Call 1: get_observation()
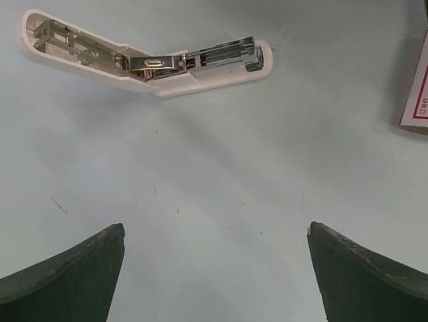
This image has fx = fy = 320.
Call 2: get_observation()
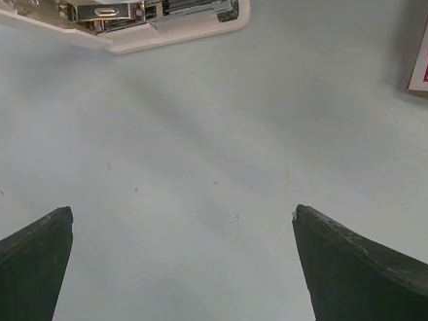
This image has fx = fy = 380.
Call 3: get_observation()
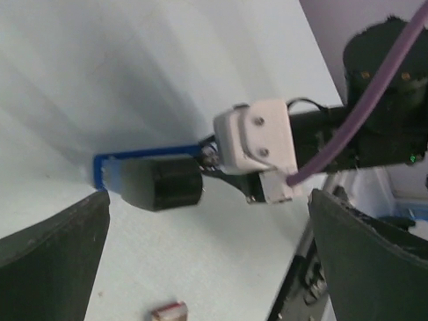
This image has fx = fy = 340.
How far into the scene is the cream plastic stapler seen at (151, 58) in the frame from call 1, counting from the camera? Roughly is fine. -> 0.25m.
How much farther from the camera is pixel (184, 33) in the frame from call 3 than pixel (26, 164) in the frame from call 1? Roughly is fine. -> 0.06m.
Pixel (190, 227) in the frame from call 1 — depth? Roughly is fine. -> 0.26m.
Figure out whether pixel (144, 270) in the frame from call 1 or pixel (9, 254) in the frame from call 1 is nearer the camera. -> Pixel (144, 270) in the frame from call 1.
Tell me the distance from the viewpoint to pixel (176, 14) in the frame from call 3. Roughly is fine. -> 0.37m.
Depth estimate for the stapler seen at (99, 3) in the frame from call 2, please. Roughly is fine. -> 0.23m.
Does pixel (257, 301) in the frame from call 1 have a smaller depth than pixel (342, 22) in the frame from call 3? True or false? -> True.
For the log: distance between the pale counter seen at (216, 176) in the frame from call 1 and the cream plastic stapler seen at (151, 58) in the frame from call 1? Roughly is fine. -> 0.11m.
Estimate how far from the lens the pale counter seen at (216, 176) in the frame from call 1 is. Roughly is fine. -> 0.26m.
